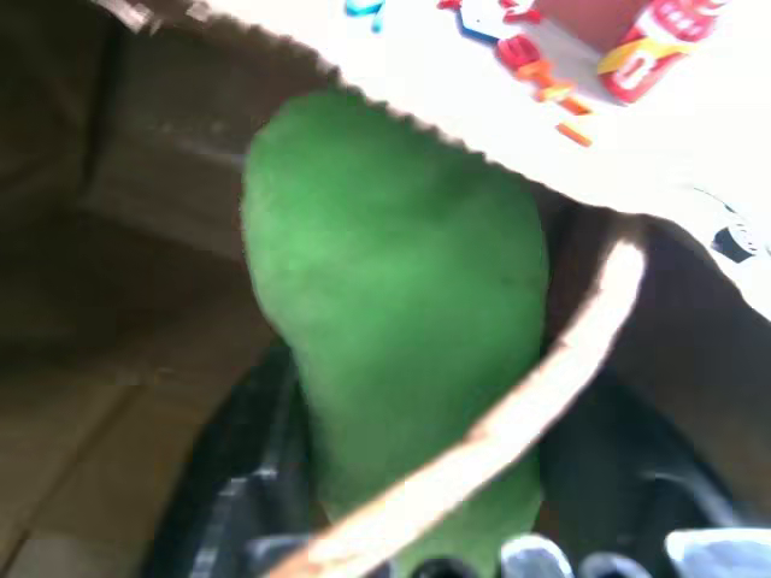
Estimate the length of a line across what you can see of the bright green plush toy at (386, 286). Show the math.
Physical size ≈ 4.4 cm
Opposite edges: (272, 322), (542, 238)
Size in the image = √((542 − 272)² + (322 − 238)²) = 283 px
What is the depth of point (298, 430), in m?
0.066
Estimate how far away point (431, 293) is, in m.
0.066
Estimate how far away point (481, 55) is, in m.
0.378
